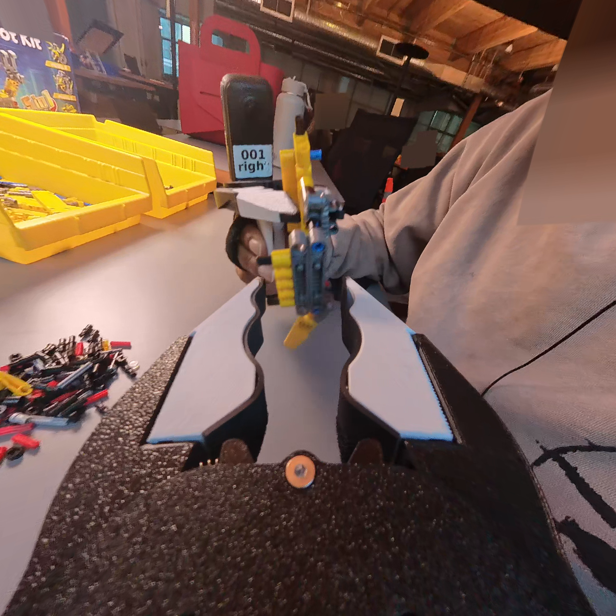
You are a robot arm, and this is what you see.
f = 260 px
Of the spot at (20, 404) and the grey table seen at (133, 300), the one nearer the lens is the spot at (20, 404).
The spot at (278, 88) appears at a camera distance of 87.0 centimetres.
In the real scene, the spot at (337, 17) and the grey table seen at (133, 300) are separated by 718.3 centimetres, point to point.
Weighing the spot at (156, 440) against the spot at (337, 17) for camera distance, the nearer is the spot at (156, 440).
